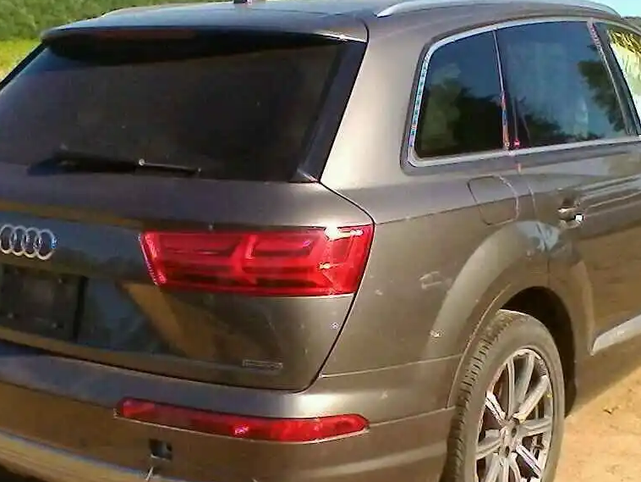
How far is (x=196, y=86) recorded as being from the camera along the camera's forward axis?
311 centimetres

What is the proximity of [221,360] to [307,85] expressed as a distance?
2.71ft

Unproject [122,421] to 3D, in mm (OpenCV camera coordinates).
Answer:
(-537, 488, 2877)

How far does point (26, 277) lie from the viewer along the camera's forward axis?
312 cm

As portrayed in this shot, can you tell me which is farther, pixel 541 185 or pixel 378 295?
pixel 541 185

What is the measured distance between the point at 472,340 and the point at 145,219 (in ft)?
3.45

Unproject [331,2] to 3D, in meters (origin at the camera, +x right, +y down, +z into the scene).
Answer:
(0.04, -0.82, 3.70)

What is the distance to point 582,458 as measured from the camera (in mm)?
4341

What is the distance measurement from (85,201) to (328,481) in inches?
40.2

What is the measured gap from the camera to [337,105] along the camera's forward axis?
118 inches

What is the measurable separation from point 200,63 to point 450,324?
1.06m

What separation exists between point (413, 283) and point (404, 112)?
53 centimetres

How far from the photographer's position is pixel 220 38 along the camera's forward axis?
3212 mm

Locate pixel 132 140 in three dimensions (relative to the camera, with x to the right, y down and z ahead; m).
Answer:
(-0.54, -0.29, 3.08)

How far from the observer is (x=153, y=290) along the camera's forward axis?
283cm

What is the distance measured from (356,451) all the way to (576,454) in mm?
1802

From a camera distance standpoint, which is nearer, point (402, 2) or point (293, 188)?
point (293, 188)

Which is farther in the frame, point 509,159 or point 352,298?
point 509,159

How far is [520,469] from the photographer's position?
3.59 metres

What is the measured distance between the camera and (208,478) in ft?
9.20

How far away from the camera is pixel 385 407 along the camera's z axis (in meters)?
2.94
